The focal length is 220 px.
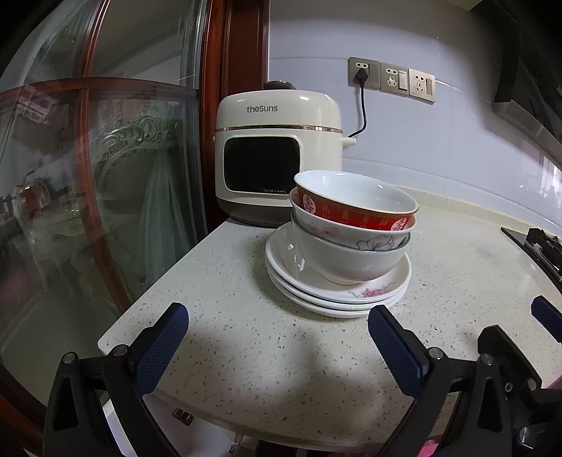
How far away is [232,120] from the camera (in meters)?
0.272

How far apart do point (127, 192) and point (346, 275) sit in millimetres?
489

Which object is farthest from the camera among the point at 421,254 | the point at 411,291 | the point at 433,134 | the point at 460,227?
the point at 433,134

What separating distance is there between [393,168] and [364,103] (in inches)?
7.66

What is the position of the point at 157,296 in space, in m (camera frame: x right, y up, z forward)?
(-0.125, -0.060, 0.196)

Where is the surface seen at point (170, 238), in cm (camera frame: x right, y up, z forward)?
(-30.8, 0.1, 57.6)

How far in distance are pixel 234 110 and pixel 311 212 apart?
0.216 meters

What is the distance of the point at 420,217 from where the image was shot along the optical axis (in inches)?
16.72

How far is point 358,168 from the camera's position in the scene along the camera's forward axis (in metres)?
0.540

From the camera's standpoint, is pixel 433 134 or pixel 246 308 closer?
pixel 246 308

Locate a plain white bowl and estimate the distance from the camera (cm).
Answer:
(348,260), 15.1 cm

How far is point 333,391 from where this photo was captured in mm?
118

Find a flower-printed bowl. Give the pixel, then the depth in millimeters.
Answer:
(365, 239), 135 millimeters

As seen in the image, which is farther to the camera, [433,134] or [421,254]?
[433,134]

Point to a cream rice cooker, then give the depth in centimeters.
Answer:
[278, 148], 26.8 centimeters

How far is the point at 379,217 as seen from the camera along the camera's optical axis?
125 mm

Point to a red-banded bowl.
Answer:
(355, 200)

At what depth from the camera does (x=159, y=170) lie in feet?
1.634

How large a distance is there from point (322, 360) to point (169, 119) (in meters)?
0.576

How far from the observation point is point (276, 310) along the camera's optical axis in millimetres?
192

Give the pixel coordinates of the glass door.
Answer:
(105, 197)

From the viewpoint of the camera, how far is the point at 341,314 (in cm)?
15.5
